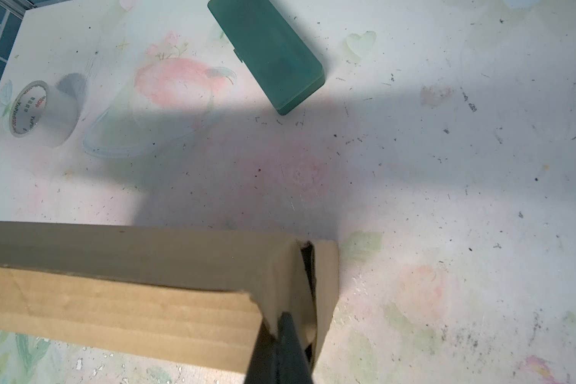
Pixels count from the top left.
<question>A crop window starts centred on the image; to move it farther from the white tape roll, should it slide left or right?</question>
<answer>right</answer>
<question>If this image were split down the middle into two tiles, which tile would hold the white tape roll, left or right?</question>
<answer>left</answer>
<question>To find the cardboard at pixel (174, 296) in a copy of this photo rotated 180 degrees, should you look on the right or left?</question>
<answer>right</answer>
